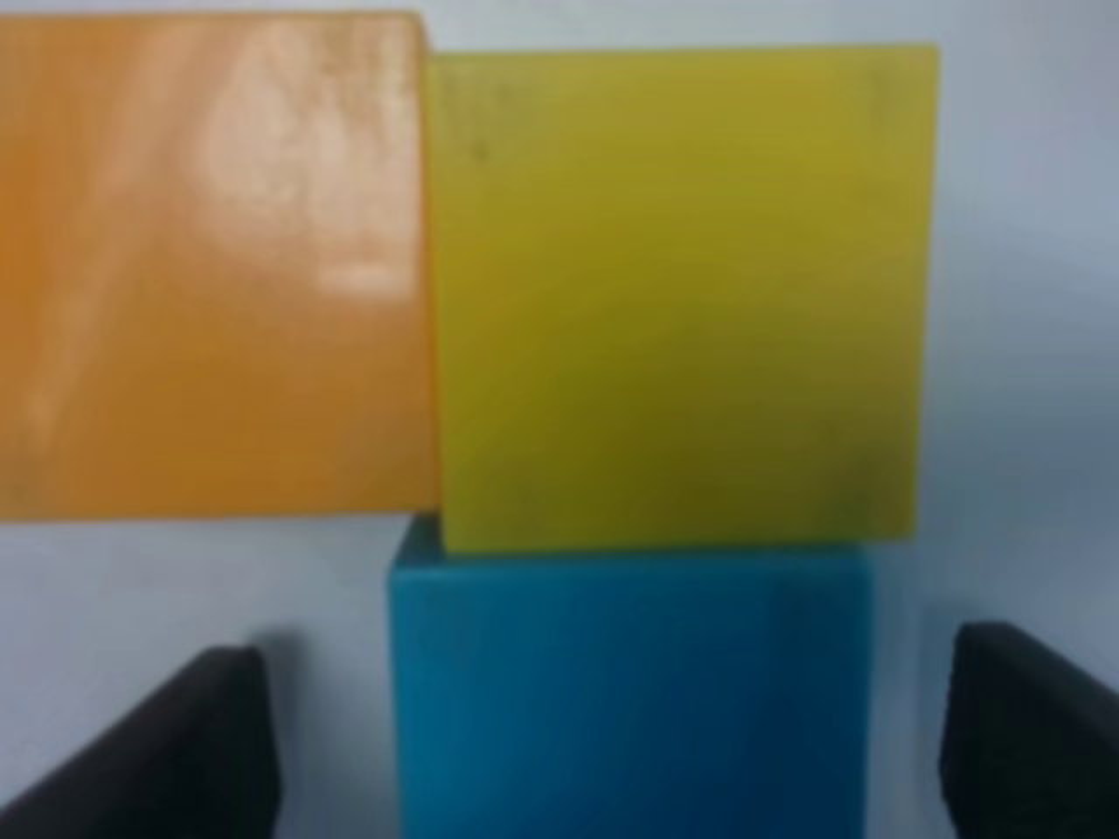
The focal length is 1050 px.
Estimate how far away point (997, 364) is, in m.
0.128
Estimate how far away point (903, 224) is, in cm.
9.1
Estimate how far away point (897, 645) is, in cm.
13.1
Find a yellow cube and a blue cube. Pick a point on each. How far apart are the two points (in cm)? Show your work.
Yellow cube: pixel (682, 298), depth ≈ 9.0 cm
Blue cube: pixel (630, 691), depth ≈ 9.4 cm
Gap in the image plane ≈ 3.5 cm
Depth gap = 9.4 - 9.0 = 0.4 cm
Straight-line distance = sqrt(gap in the image plane^2 + depth gap^2) = sqrt(3.5^2 + 0.4^2) = 3.5 cm
